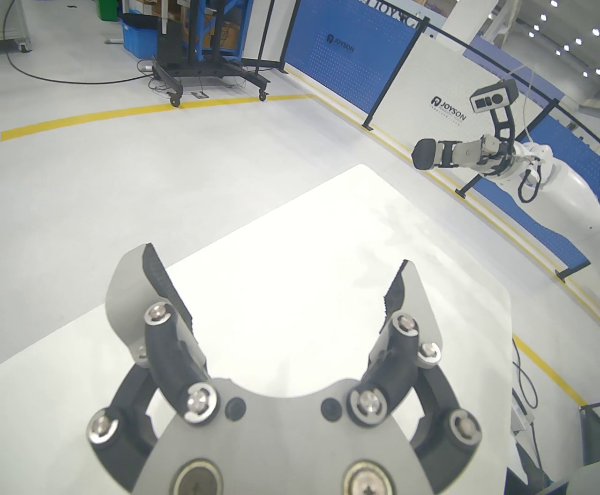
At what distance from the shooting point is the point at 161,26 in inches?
57.99

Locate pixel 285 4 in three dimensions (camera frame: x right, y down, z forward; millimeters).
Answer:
(-18, -3004, 2529)

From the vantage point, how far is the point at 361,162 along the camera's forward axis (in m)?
2.20

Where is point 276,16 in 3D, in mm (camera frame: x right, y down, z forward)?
(-127, -2861, 2555)

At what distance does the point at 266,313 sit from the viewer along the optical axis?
319 millimetres

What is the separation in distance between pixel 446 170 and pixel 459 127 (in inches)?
19.67

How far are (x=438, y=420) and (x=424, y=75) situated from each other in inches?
127.77

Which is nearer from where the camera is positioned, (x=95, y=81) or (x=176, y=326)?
(x=176, y=326)

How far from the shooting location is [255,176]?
1513 millimetres

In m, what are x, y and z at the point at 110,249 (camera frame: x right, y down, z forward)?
(-0.734, -0.008, 0.907)

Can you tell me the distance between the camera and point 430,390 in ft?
0.24

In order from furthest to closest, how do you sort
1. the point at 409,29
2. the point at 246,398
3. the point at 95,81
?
the point at 409,29
the point at 95,81
the point at 246,398

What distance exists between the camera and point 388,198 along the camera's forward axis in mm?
649

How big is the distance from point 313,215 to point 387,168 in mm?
2238

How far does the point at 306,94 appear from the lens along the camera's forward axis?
2.86 metres

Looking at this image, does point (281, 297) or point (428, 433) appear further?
point (281, 297)

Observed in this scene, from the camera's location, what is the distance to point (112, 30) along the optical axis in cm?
226.5

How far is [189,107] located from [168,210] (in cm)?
115.4

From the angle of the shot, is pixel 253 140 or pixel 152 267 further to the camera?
pixel 253 140

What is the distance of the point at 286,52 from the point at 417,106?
6.520ft

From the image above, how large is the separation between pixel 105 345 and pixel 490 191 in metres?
3.44

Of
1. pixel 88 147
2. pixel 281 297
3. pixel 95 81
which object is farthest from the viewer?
pixel 95 81

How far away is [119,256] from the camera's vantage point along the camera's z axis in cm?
90.4
